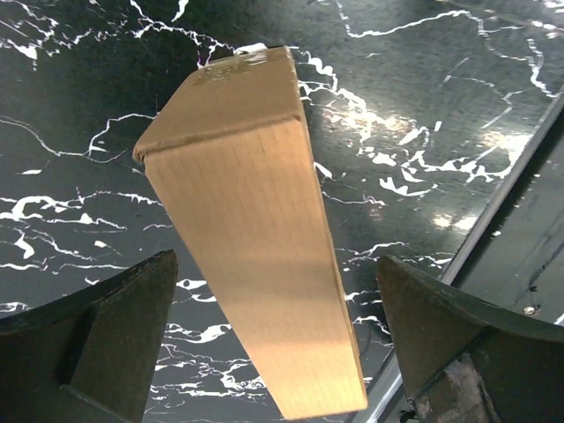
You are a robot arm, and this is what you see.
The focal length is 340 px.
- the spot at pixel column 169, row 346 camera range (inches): 12
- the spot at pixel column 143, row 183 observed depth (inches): 8
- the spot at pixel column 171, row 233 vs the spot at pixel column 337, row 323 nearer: spot at pixel column 337, row 323
